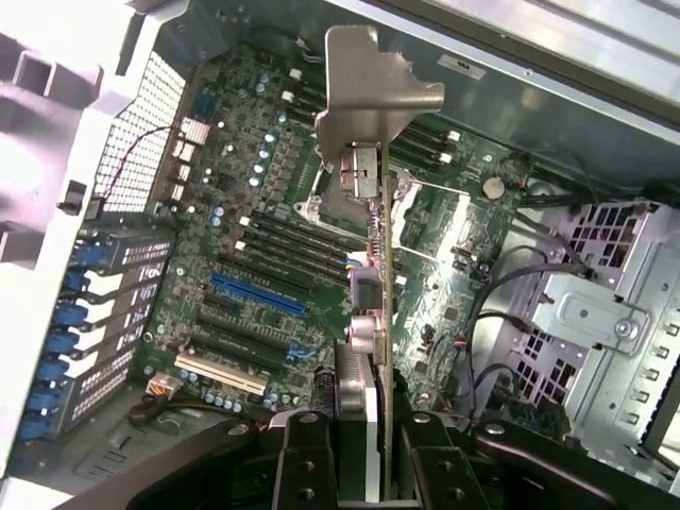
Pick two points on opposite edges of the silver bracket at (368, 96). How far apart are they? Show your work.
Physical size ~ 2.8 cm
Edge pixels: (327, 92), (440, 105)
Size in the image = sqrt((440 - 327)**2 + (105 - 92)**2) = 114 px
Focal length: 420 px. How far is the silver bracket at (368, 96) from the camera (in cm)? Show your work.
Depth = focal length * physical size / size in the image = 420 * 2.8 / 114 = 10.3 cm
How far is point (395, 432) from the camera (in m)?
0.113
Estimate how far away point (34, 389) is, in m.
0.268
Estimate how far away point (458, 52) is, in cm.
22.9
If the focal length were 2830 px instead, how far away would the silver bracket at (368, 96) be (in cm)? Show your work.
Depth = focal length * physical size / size in the image = 2830 * 2.8 / 114 = 69.5 cm
